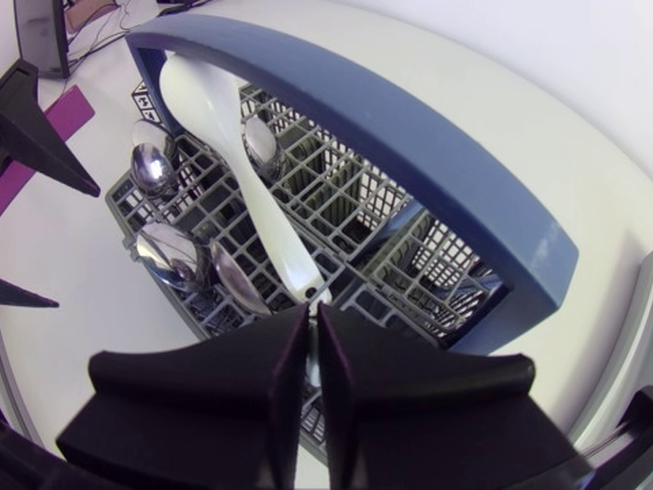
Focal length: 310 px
Compare the white plastic spoon at [234, 151] with the blue handle at [438, 164]: which one is closer to the camera? Answer: the blue handle
In this picture, how far from the camera is the spot at pixel [338, 262]? [centimeters] Answer: 13.8 cm
What's the depth to the spot at pixel [520, 176]? [centimeters] Answer: 31.2 cm
Relative to the camera, is the spot at pixel [138, 240] nearer than the spot at pixel [450, 467]? Answer: no
Tell me the distance from the viewpoint to the spot at pixel [350, 271]. [centimeters] Answer: 13.6 cm
How far away does the spot at pixel [283, 53] sit from the point where this was shot? [centimeters] Answer: 6.3 cm
How far do you reckon the blue handle at [438, 164] is from the spot at pixel [350, 271]? [centimeters] Answer: 8.9 cm
How far is the spot at pixel [138, 240] away from the white plastic spoon at [234, 151]? [centimeters] Answer: 5.6 cm
